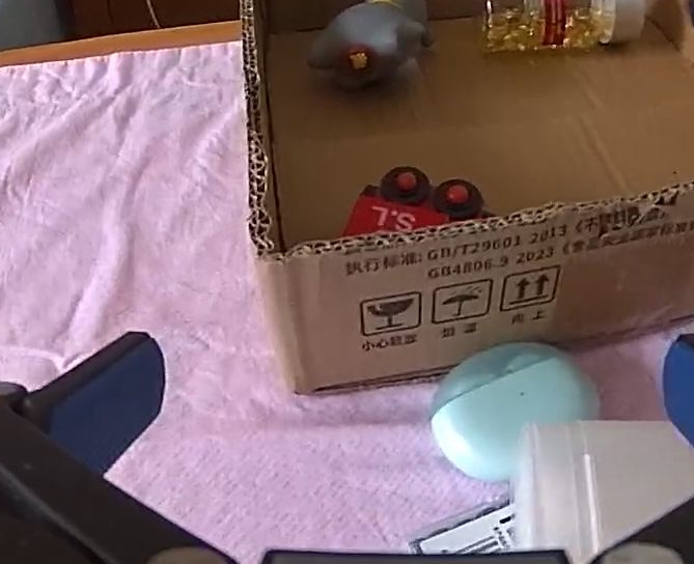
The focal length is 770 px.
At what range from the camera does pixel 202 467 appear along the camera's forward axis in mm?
267

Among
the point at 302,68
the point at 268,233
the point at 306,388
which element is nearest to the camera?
the point at 268,233

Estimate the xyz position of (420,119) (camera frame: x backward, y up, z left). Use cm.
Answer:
(-37.3, 7.9, -3.6)

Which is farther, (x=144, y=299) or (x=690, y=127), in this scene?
(x=690, y=127)

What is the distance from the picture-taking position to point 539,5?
0.380m

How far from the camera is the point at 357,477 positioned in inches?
10.38

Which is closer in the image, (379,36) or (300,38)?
(379,36)

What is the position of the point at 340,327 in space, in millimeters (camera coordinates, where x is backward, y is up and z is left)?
(-255, -15, 2)

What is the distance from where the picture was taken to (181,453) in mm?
269

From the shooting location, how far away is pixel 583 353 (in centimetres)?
29.1

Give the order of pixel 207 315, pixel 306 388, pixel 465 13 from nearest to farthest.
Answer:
pixel 306 388 → pixel 207 315 → pixel 465 13

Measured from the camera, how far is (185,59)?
437mm

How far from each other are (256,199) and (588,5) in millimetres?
245

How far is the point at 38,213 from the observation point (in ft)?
1.161

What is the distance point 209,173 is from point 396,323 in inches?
6.08

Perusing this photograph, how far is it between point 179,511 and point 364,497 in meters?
0.063

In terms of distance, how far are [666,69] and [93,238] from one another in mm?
317

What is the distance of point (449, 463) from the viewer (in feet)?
0.867

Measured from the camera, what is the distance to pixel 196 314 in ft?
1.029

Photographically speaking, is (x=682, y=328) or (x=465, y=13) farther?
(x=465, y=13)

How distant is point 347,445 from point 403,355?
38 mm

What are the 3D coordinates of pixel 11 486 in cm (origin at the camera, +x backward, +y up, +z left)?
(-7.8, -2.4, 3.7)

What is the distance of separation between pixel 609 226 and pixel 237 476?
15.3 centimetres
